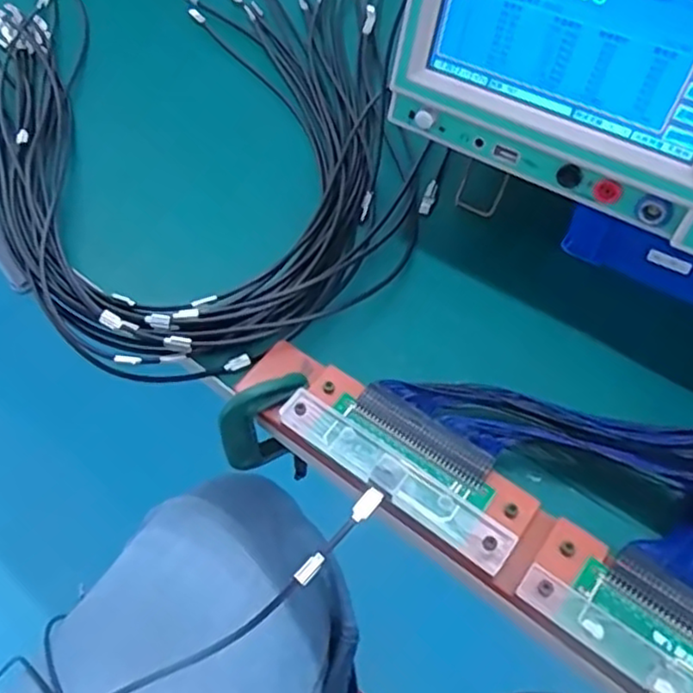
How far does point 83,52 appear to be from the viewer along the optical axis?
618 millimetres

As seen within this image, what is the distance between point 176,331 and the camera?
428 mm

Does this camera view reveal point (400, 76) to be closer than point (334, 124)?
Yes

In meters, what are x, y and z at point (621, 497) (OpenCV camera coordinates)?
(0.148, 0.080, 0.396)

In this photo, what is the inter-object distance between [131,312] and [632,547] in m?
0.315

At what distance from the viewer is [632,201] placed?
1.260ft

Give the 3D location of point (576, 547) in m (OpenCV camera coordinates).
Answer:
(0.113, 0.099, 0.365)

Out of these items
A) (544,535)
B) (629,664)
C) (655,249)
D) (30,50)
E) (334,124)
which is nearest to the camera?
(629,664)

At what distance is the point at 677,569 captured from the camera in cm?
36.0

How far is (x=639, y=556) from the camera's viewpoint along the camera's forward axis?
1.194ft

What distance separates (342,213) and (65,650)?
1.167 ft

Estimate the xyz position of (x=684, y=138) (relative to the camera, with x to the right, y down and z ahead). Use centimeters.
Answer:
(16.8, -10.5, 35.5)

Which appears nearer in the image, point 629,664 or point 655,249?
point 629,664

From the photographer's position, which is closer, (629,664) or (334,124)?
(629,664)

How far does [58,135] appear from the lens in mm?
548

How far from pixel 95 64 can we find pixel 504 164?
414 millimetres

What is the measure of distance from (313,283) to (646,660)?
27.2cm

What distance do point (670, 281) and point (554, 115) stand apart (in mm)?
146

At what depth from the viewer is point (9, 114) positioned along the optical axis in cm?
55.1

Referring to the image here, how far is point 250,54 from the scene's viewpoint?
616mm

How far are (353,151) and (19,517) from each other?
2.014 m

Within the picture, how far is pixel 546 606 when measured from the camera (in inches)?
13.83

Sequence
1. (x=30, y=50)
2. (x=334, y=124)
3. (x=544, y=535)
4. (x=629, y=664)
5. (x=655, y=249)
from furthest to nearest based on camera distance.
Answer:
(x=30, y=50), (x=334, y=124), (x=655, y=249), (x=544, y=535), (x=629, y=664)
